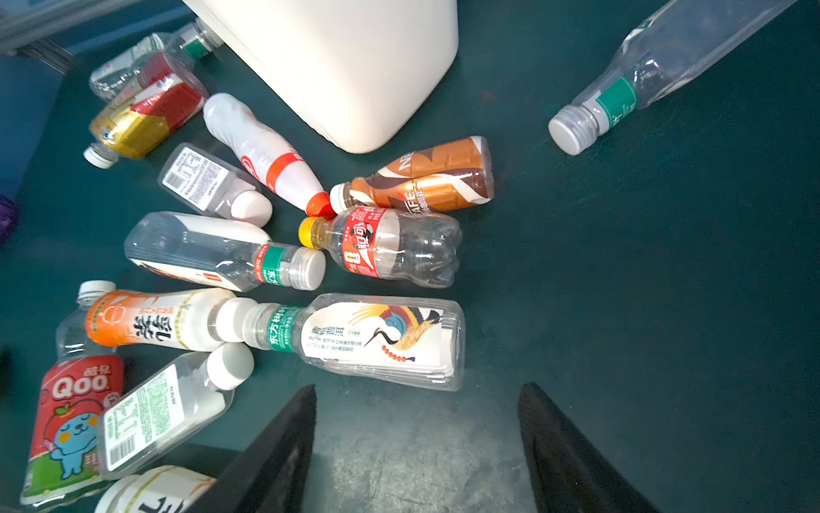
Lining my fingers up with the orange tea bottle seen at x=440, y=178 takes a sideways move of 1.1 inches right.
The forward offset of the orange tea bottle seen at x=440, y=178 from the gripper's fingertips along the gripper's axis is 7.1 inches.
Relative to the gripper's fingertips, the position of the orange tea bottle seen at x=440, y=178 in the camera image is higher.
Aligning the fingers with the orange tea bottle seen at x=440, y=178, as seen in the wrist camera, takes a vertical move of 0.8 inches up.
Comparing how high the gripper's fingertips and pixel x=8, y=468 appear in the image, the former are higher.
